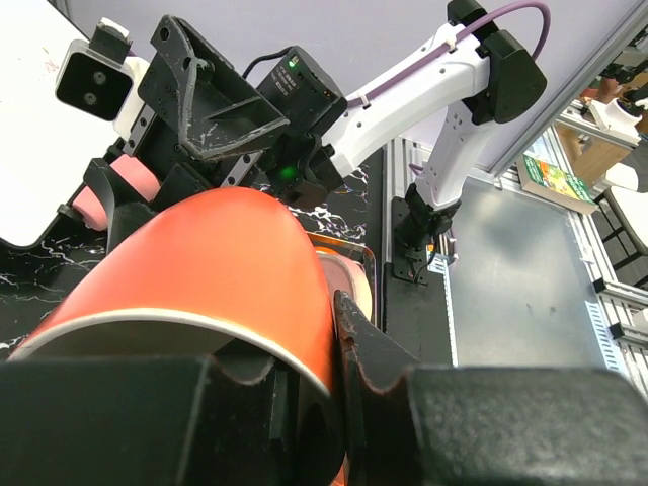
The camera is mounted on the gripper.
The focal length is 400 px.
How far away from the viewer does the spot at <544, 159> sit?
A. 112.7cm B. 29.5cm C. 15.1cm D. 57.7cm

A

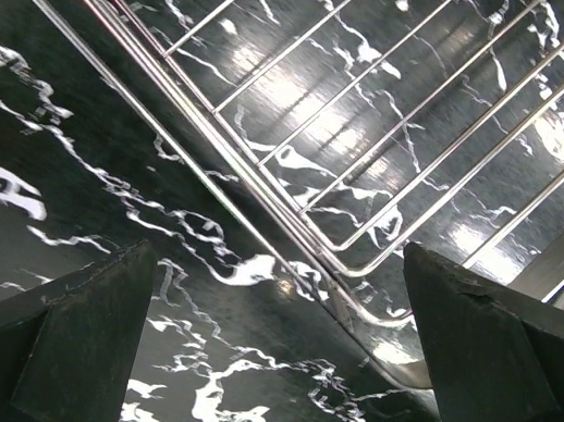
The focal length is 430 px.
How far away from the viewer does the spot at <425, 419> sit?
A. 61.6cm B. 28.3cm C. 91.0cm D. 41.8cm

B

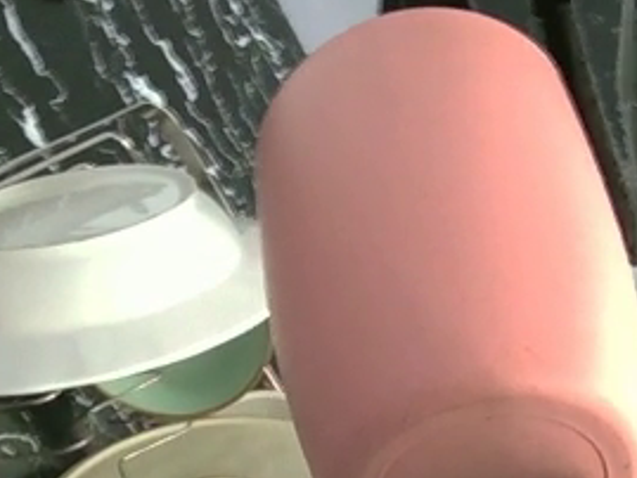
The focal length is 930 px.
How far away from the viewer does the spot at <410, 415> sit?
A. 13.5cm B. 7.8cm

A

